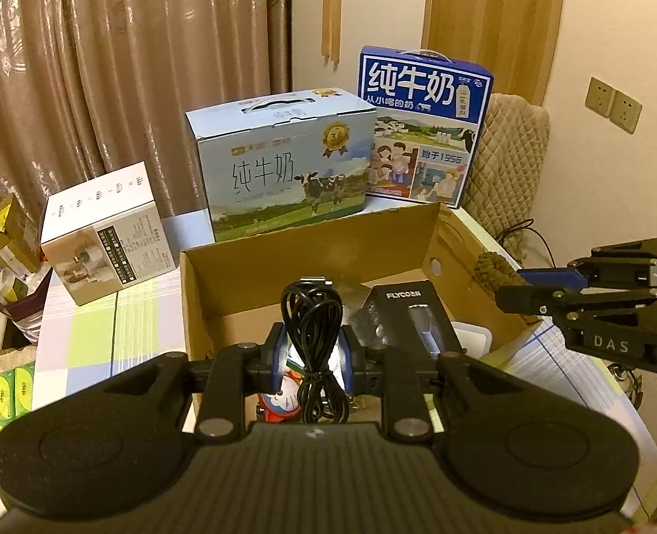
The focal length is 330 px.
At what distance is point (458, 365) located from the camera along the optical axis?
0.088 metres

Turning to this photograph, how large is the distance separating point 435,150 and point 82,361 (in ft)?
2.094

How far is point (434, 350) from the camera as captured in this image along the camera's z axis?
31.5 centimetres

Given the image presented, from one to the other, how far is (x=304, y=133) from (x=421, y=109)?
8.32 inches

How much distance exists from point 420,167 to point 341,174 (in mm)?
159

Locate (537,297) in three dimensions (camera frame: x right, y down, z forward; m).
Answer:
(0.126, 0.019, 0.173)

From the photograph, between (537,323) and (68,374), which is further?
(68,374)

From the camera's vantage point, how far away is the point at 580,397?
1.123ft

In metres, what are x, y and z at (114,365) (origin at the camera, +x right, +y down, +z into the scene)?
(-0.270, 0.130, 0.351)

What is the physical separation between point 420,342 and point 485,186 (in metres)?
0.563

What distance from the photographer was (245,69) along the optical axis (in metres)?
1.078

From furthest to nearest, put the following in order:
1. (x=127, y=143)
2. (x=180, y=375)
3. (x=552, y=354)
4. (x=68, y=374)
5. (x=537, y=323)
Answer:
1. (x=127, y=143)
2. (x=552, y=354)
3. (x=68, y=374)
4. (x=537, y=323)
5. (x=180, y=375)

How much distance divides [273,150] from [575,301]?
38.7cm

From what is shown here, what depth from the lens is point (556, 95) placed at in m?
0.685

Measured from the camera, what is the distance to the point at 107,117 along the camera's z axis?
0.955 meters

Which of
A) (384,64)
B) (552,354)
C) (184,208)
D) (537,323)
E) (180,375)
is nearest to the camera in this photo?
(180,375)

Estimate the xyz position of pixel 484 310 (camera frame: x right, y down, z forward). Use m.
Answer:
(0.188, 0.053, 0.371)

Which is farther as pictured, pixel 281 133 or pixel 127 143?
pixel 127 143

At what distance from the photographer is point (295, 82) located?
1146mm

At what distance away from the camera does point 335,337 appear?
13.1cm

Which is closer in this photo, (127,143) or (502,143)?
(502,143)

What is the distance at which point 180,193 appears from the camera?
1357 millimetres

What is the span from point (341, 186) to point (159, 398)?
0.490 meters
